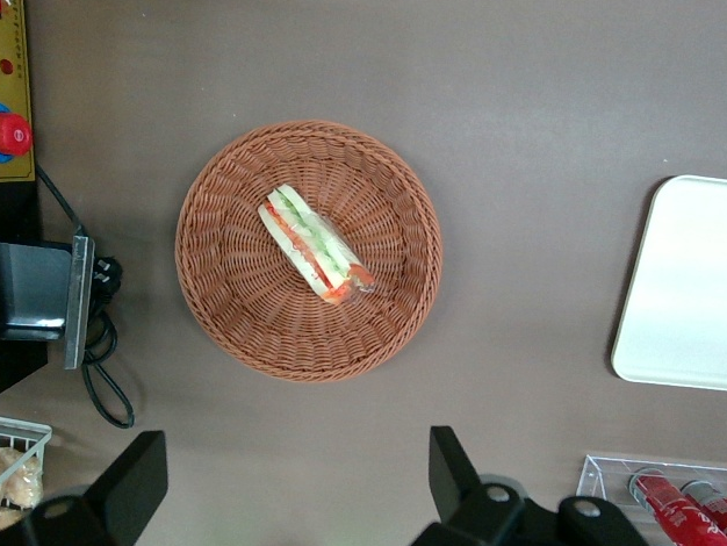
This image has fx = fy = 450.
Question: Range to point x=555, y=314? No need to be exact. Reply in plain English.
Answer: I'd say 23 inches.

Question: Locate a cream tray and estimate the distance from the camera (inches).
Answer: x=682, y=282, 22 inches

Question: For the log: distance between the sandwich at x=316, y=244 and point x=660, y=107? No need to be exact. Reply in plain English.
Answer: Close to 17 inches.

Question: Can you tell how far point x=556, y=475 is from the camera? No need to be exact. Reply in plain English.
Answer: The camera is 25 inches from point x=556, y=475.

